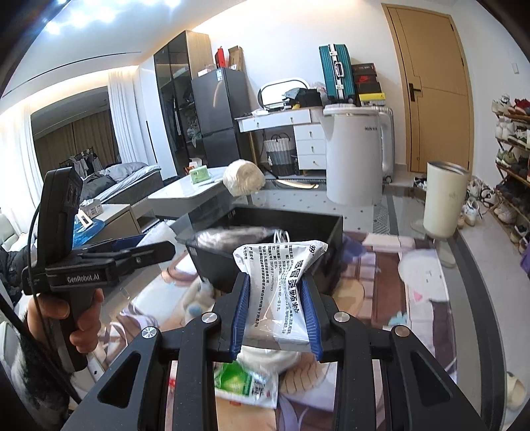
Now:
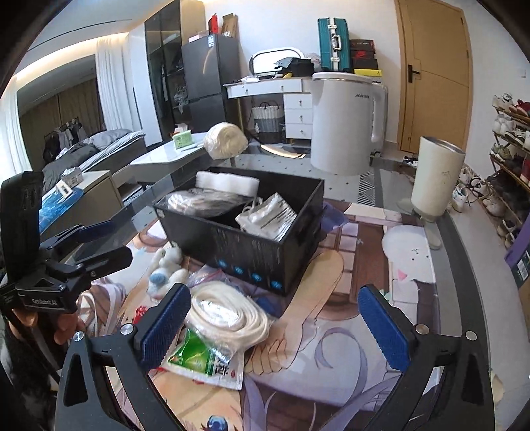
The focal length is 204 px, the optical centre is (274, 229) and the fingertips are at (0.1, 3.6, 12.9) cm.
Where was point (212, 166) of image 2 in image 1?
[235, 205]
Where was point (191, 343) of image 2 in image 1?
[229, 369]
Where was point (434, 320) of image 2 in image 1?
[448, 334]
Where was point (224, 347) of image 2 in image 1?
[261, 369]
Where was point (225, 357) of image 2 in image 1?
[262, 377]
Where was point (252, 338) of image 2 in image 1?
[285, 362]
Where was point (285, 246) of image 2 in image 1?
[315, 277]
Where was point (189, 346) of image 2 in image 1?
[227, 372]
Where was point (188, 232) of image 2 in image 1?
[219, 268]
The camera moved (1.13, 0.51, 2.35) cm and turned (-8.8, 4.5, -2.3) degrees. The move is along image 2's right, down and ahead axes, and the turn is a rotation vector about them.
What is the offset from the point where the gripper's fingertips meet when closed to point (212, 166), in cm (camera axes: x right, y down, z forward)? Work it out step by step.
Same point in image 1: (235, 205)
Lens distortion: small
With the camera's turn undone = (235, 205) rotated by (8.8, -4.5, 2.3) degrees = (218, 170)
Shift in x = 218 − 212 = 6 px, too small to triangulate
Depth ≈ 29.3 cm
Right of the camera ≈ -9.6 cm
Down from the camera ≈ -9.7 cm
From the fingertips = (right, down, depth) − fingertips = (-9.6, -9.7, 29.3) − (0.1, 3.6, 12.9) = (-9.7, -13.3, 16.4) cm
If I closed now, would that point be between the fingertips? no
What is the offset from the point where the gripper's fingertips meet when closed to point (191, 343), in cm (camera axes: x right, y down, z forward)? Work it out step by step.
Same point in image 1: (229, 369)
Lens distortion: too large to triangulate
Depth ≈ 14.1 cm
Right of the camera ≈ -7.0 cm
Down from the camera ≈ 9.6 cm
From the fingertips = (right, down, depth) − fingertips = (-7.0, 9.6, 14.1) − (0.1, 3.6, 12.9) = (-7.1, 6.0, 1.2) cm
If I closed now, would that point be between the fingertips? no
